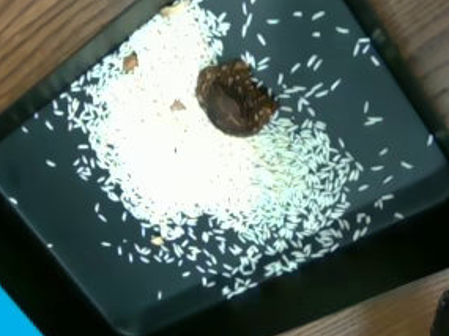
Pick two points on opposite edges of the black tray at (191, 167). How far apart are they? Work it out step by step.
Real size ≈ 19.6 cm
Edges: (104, 32), (293, 326)
Size in pixels = √((293 - 104)² + (326 - 32)²) = 350 px
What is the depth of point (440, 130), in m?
0.249
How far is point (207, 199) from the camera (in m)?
0.304
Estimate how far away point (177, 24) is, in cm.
26.9
